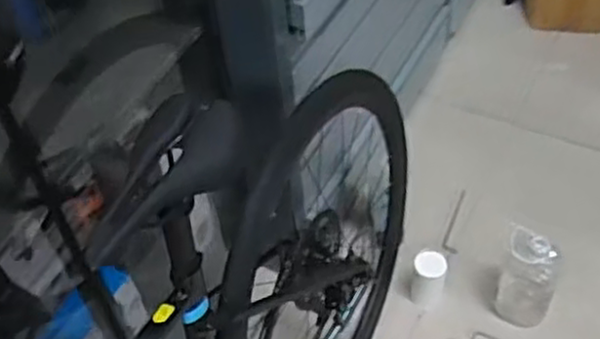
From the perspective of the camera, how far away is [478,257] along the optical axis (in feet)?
5.453

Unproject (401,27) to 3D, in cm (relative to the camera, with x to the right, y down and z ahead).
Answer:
(21.5, -30.0, 160.2)

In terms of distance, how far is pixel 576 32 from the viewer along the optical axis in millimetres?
1999

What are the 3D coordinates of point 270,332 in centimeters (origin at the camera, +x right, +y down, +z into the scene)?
(-5.0, 28.0, 128.9)

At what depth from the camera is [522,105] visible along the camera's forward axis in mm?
2016

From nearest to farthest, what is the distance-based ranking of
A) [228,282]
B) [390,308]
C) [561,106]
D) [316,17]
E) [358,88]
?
[228,282], [316,17], [358,88], [390,308], [561,106]

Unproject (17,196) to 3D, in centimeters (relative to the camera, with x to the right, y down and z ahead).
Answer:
(-44.4, 4.3, 117.1)

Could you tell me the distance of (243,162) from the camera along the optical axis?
4.103ft

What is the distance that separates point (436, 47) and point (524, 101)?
0.316m

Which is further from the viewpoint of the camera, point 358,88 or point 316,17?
point 358,88

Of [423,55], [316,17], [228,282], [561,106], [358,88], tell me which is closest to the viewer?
[228,282]

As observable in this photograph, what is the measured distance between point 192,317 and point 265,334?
376 mm

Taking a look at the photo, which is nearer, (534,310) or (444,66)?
(534,310)

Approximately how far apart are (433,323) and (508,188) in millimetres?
368

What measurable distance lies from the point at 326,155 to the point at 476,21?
0.901 metres

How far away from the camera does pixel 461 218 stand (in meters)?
1.690

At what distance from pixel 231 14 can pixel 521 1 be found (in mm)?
1157

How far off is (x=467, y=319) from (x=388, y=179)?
1.151 ft

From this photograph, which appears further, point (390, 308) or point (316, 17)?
point (390, 308)

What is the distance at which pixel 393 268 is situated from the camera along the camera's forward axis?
5.205 feet

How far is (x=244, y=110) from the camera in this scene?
1229mm

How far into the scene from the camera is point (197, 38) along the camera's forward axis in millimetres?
1167

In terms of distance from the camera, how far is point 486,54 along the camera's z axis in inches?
79.89
